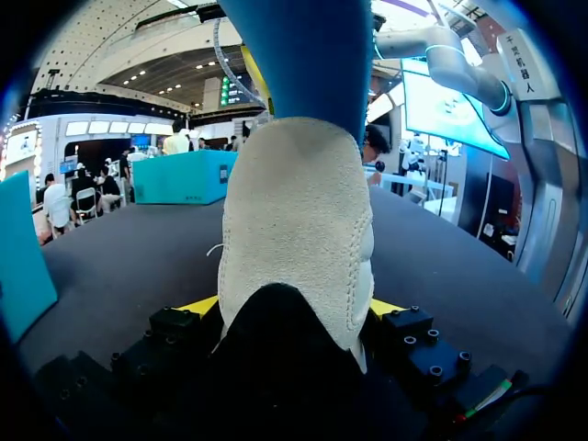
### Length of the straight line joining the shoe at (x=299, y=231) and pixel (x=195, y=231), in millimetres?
279 mm

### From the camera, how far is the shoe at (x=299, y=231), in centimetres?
6.6 cm

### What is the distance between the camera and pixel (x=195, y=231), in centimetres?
29.3 cm

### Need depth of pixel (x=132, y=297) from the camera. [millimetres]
126 mm

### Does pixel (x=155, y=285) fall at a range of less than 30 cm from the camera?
yes

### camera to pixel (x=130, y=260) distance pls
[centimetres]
18.2 cm

